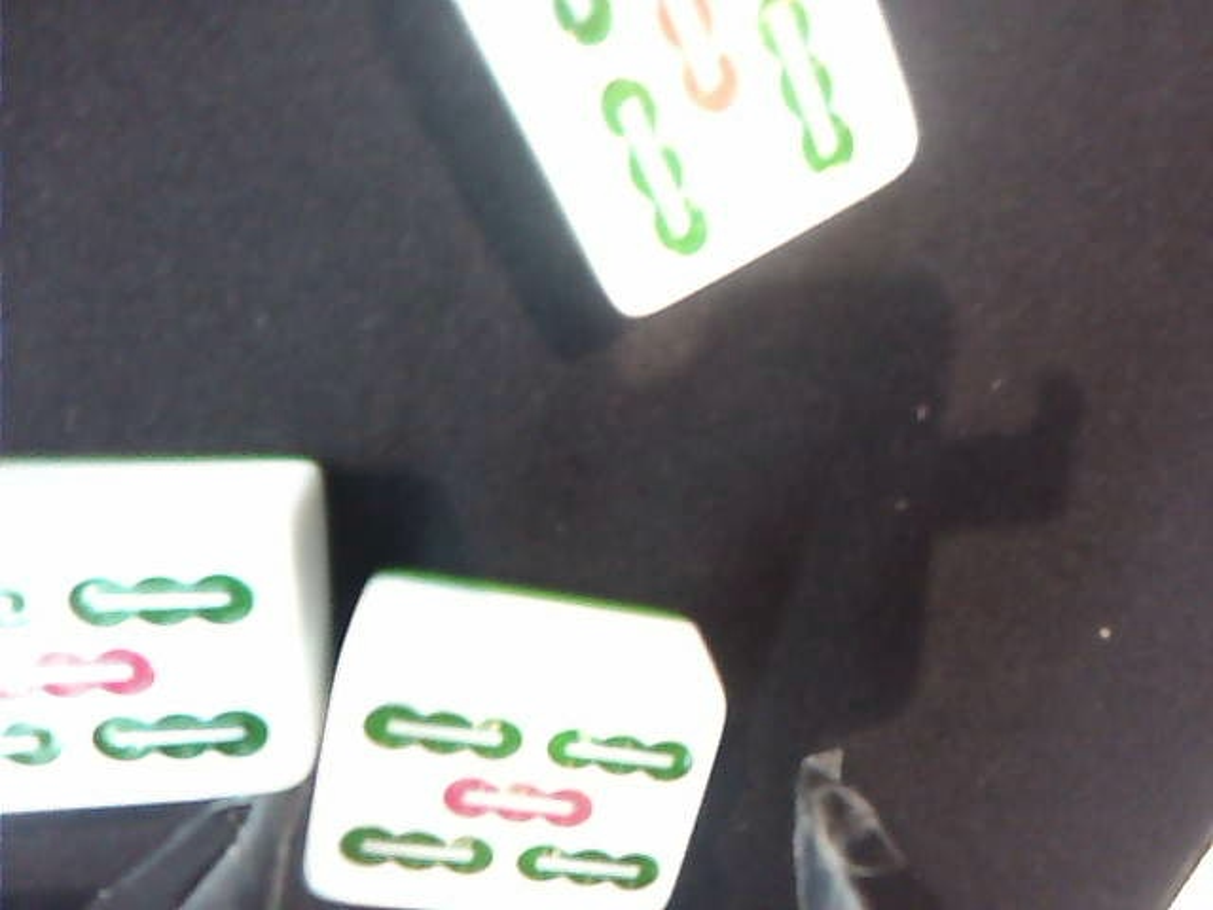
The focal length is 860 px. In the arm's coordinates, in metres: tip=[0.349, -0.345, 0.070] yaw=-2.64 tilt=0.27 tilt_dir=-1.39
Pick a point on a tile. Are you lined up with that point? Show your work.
Tile: at (510, 757)
Where the gripper would land: (539, 758)
Error right in the picture ≈ -0.003 m
Error up in the picture ≈ 0.001 m
Picture right, in the arm's axes = (cos(yaw), sin(yaw)) = (cos(-2.64), sin(-2.64)) = (-0.877, -0.481)
Picture up, in the arm's axes = (-sin(yaw), cos(yaw)) = (0.481, -0.877)
Move = error right * picture right + error up * picture up = -0.003 * (-0.877, -0.481) + 0.001 * (0.481, -0.877) = (0.003, 0.001) m
New position = tip + move = (0.349, -0.345) + (0.003, 0.001) = (0.352, -0.344) m
Distance to move = sqrt(0.003^2 + 0.001^2) = 0.003 m
Lined up (within 0.02 m)? 0.003 < 0.02, so yes
